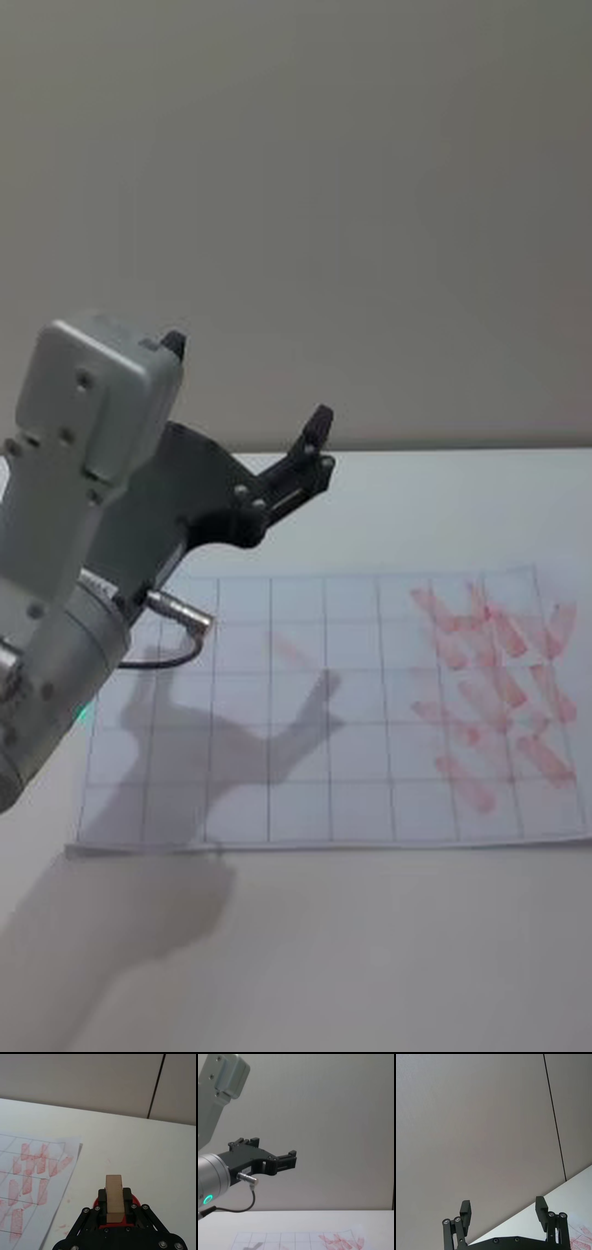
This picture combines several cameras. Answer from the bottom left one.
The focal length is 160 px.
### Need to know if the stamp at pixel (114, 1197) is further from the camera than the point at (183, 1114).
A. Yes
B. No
B. No

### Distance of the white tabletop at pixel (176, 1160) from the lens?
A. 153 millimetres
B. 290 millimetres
B. 290 millimetres

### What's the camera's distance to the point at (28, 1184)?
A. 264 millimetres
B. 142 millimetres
A. 264 millimetres

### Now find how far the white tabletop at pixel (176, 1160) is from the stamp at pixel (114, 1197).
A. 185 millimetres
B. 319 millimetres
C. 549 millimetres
A. 185 millimetres

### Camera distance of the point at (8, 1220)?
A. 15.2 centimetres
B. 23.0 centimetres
B. 23.0 centimetres

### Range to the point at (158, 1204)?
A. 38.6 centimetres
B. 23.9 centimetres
B. 23.9 centimetres

